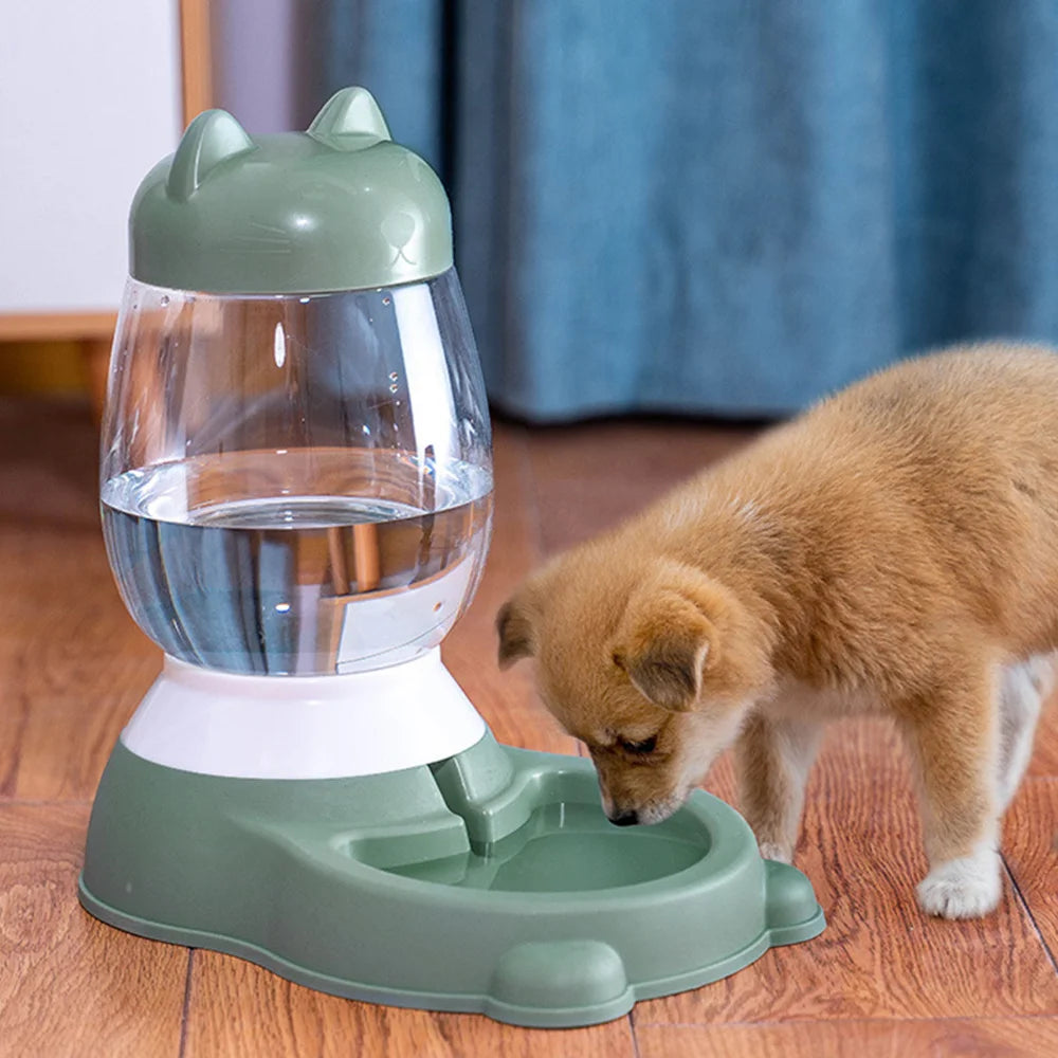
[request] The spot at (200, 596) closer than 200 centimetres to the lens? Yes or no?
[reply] Yes
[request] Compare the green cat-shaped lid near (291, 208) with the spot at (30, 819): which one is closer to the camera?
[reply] I'd say the green cat-shaped lid near (291, 208).
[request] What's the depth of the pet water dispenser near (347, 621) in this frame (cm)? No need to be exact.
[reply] Close to 108 centimetres.
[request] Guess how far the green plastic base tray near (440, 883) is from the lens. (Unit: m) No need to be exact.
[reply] Approximately 1.02 metres.
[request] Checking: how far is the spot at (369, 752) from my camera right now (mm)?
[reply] Close to 1044 millimetres.
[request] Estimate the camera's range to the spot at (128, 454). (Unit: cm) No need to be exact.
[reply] Close to 114 centimetres.
